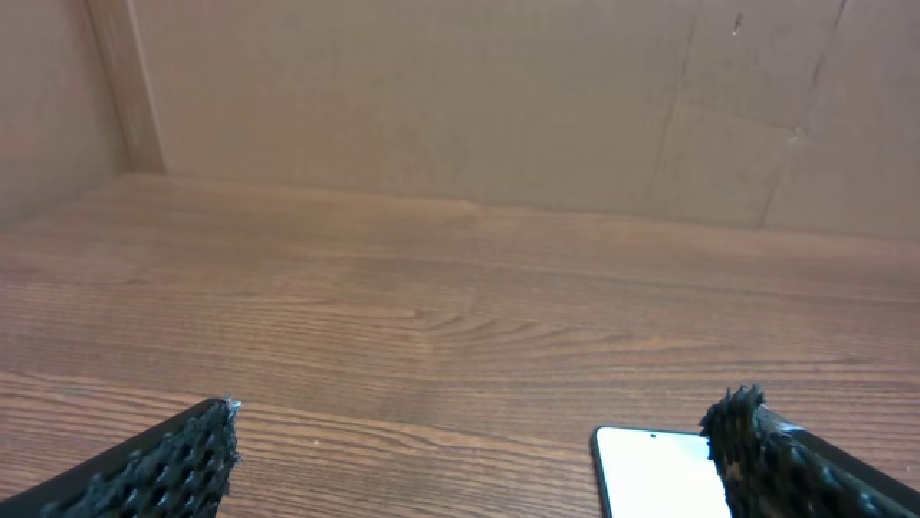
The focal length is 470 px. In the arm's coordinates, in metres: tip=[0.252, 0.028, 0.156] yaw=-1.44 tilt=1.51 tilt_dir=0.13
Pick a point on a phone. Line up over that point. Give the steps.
Phone: pixel (659, 482)
Going straight down, the gripper lands: below the image
Error right in the image ≈ 0.126 m
Error up in the image ≈ 0.104 m
Image right, in the arm's axes = (cos(yaw), sin(yaw)) = (cos(-1.44), sin(-1.44)) = (0.130, -0.991)
Image up, in the arm's axes = (-sin(yaw), cos(yaw)) = (0.991, 0.130)
Move = error right * image right + error up * image up = 0.126 * (0.130, -0.991) + 0.104 * (0.991, 0.130) = (0.119, -0.111) m
Target = tip + move = (0.252, 0.028) + (0.119, -0.111) = (0.371, -0.083) m
Length of the move = sqrt(0.119^2 + (-0.111)^2) = 0.163 m
Already lined up (within 0.02 m)? 0.163 >= 0.02, so no
